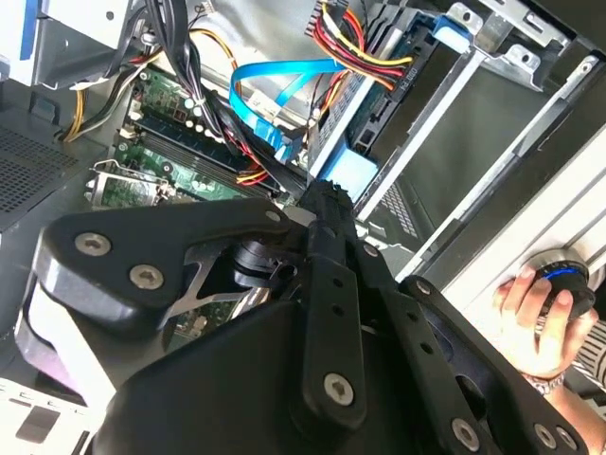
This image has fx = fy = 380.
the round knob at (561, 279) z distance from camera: 40.3 cm
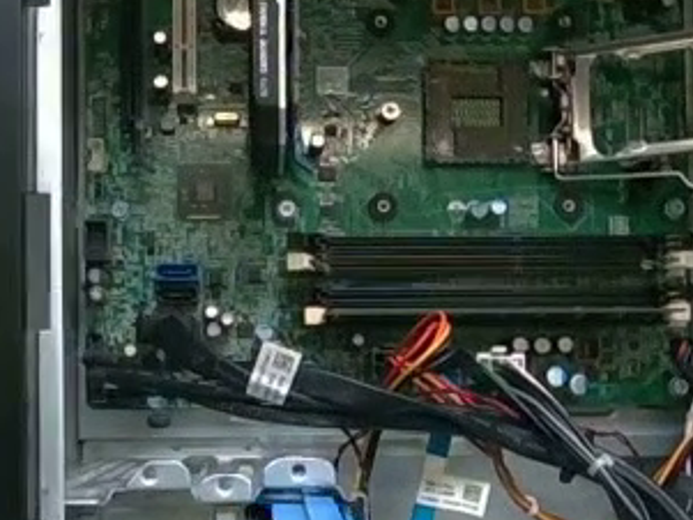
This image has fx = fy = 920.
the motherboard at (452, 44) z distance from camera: 38.7 cm
